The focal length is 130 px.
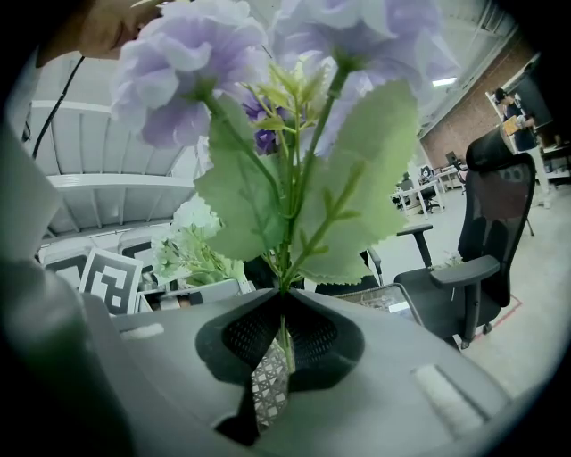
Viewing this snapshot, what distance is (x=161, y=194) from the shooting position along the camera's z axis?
0.574 metres

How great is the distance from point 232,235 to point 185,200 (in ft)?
3.169

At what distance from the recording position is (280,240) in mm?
100

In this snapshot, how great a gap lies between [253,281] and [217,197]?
1.173 meters

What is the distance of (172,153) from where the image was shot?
0.786 metres

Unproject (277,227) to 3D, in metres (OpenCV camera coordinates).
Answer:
(-0.006, 0.001, 0.098)

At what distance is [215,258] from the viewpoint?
0.178 m

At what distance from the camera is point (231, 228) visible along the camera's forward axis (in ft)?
0.305

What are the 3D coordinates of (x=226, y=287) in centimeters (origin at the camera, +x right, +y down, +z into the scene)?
(-7.9, 8.2, 16.2)

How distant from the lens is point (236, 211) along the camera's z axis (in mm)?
92

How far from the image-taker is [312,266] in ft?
0.312

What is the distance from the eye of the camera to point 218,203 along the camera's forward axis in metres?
0.088

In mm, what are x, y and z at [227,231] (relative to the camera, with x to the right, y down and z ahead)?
(-42, 4, 93)

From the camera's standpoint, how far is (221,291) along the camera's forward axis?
154 mm
